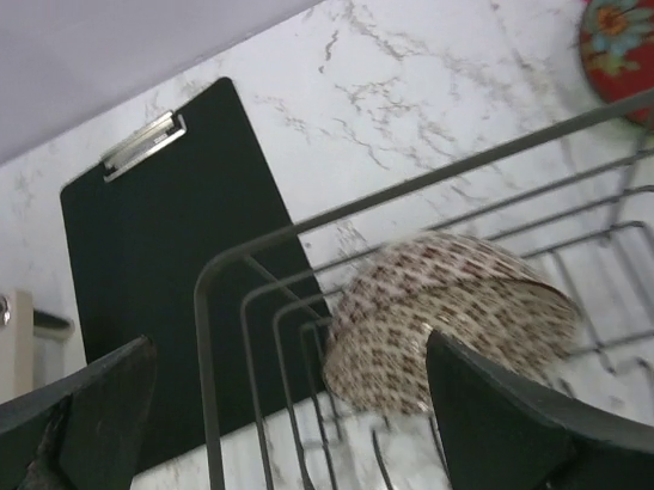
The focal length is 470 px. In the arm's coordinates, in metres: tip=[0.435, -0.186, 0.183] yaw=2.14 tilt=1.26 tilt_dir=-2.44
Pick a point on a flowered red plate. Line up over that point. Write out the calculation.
Flowered red plate: at (625, 35)
Going straight down, the gripper lands at: (367, 387)
Gap right in the image ≈ 0.163 m
Gap up in the image ≈ 0.214 m
Image right, in the arm's axes = (cos(yaw), sin(yaw)) = (cos(2.14), sin(2.14)) = (-0.539, 0.842)
Image up, in the arm's axes = (-sin(yaw), cos(yaw)) = (-0.842, -0.539)
Move = gap right * image right + gap up * image up = 0.163 * (-0.539, 0.842) + 0.214 * (-0.842, -0.539) = (-0.268, 0.022) m
Goal = tip + move = (0.435, -0.186) + (-0.268, 0.022) = (0.167, -0.164) m
Distance to move = sqrt((-0.268)^2 + 0.022^2) = 0.269 m
Lined up before moving (within 0.02 m)? 0.269 >= 0.02, so no
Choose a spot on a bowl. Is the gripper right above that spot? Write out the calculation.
Bowl: at (460, 286)
Going straight down, the gripper lands at: (367, 387)
Gap right in the image ≈ 0.051 m
Gap up in the image ≈ 0.031 m
Image right, in the arm's axes = (cos(yaw), sin(yaw)) = (cos(2.14), sin(2.14)) = (-0.539, 0.842)
Image up, in the arm's axes = (-sin(yaw), cos(yaw)) = (-0.842, -0.539)
Move = gap right * image right + gap up * image up = 0.051 * (-0.539, 0.842) + 0.031 * (-0.842, -0.539) = (-0.054, 0.026) m
Goal = tip + move = (0.435, -0.186) + (-0.054, 0.026) = (0.381, -0.160) m
Distance to move = sqrt((-0.054)^2 + 0.026^2) = 0.060 m
Lined up (within 0.02 m)? 0.060 >= 0.02, so no
